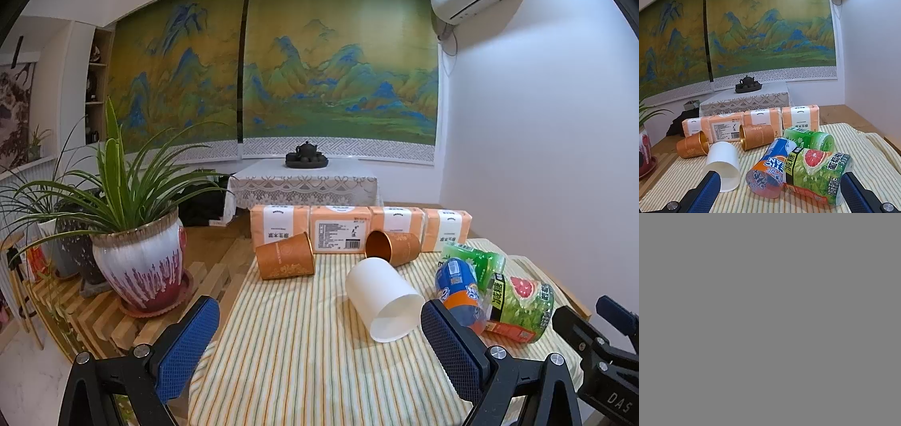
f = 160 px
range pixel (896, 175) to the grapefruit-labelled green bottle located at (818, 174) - 0.2 m
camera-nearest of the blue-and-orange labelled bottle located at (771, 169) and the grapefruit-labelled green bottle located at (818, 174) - The grapefruit-labelled green bottle
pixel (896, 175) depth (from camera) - 0.2 m
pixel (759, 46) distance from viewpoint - 1.7 m
